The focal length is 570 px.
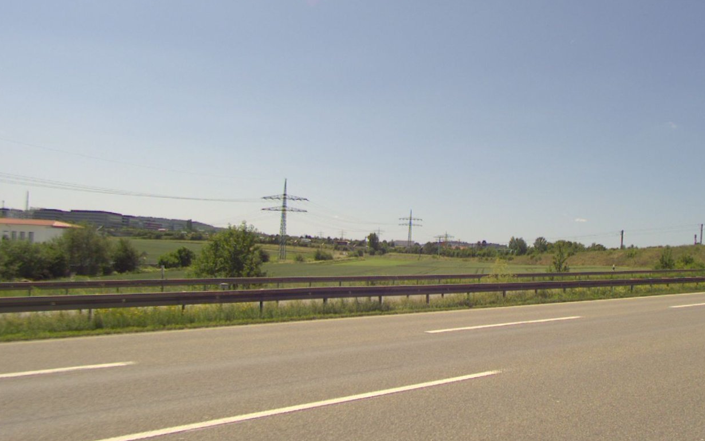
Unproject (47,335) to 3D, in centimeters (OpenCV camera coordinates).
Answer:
(-591, 218, 1165)

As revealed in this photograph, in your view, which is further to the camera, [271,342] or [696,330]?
[696,330]

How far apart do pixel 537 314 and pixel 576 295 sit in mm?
7781

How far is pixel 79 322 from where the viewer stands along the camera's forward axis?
1264cm

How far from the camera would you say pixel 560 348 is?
927 cm

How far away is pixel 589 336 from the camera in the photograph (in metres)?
11.1

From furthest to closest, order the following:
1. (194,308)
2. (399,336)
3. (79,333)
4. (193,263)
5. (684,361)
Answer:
(193,263)
(194,308)
(79,333)
(399,336)
(684,361)

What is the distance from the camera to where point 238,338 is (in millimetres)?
11246

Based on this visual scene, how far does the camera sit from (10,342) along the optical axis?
36.3 feet

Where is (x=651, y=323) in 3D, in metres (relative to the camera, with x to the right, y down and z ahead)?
(7.32, 2.41, 13.17)

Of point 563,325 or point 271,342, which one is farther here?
point 563,325

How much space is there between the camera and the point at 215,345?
10379 millimetres

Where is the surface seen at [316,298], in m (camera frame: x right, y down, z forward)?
(-1.02, 2.20, 16.77)

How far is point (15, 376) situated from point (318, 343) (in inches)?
178

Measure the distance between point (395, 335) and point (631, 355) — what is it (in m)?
4.53

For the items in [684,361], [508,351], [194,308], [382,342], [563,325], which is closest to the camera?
[684,361]

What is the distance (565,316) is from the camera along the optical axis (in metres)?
14.9

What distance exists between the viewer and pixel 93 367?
8.26 meters

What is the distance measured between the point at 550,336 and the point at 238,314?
7.73 meters

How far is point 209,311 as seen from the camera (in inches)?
566

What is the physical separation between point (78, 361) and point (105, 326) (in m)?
4.08

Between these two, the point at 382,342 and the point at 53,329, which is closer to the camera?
the point at 382,342

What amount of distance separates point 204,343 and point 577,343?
6.84m
